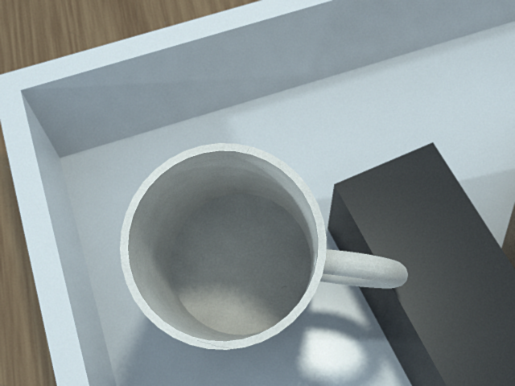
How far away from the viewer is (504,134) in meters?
0.43

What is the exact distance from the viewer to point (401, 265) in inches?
11.52

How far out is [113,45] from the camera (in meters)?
0.38

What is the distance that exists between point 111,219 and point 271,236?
3.94 inches

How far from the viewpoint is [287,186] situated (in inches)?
11.67

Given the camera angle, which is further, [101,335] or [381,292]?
[101,335]

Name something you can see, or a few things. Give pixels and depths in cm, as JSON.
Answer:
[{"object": "mug", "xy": [232, 248], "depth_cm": 36.8}]

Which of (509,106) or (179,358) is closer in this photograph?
(179,358)

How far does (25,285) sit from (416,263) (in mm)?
211

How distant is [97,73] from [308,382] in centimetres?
19.1

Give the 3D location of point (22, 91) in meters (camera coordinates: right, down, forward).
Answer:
(-0.118, -0.051, 0.366)

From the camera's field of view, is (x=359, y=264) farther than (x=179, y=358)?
No

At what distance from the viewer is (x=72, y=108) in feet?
1.28

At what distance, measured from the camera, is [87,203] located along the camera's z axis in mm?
416

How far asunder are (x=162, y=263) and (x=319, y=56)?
0.16 metres

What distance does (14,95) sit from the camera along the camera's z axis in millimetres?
363

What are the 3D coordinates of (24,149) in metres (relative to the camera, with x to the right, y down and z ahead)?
(-0.112, -0.021, 0.350)

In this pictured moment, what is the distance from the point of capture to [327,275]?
13.35 inches
